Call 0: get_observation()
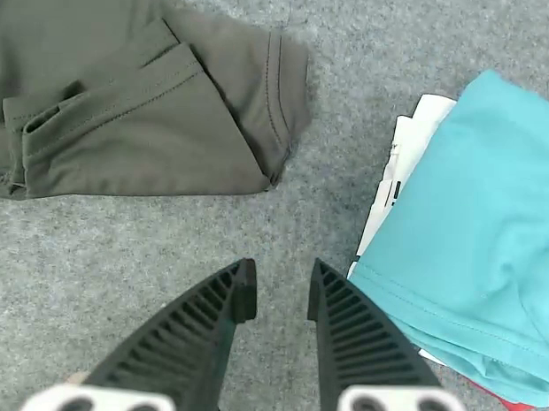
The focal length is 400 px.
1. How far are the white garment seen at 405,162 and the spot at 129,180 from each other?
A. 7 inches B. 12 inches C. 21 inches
A
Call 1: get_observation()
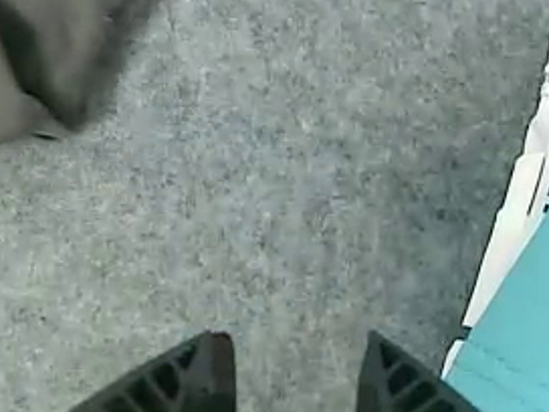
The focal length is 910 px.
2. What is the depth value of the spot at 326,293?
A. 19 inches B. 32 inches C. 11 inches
C
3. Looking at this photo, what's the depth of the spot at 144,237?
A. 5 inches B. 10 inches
B
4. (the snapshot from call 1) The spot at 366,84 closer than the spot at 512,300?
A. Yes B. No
B
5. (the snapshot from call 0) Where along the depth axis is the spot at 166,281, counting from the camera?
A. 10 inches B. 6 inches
A
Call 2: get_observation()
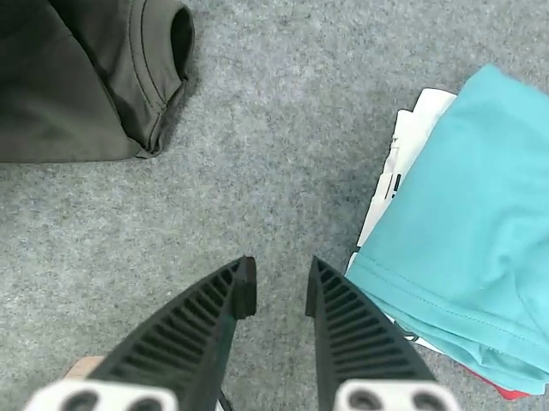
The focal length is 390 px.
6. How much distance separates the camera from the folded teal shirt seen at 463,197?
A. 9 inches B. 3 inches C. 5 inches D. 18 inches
A
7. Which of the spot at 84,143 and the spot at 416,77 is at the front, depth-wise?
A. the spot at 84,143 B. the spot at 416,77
A
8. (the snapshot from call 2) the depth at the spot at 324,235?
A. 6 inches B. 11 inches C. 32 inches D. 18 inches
B
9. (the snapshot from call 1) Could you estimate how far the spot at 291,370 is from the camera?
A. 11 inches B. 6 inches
A
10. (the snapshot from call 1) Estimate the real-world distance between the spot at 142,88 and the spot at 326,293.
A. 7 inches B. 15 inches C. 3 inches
C
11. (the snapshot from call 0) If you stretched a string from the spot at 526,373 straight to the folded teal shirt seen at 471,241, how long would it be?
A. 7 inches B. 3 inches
B
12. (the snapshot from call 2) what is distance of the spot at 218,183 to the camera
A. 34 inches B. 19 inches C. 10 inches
C
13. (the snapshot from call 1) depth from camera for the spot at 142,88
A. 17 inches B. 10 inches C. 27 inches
B
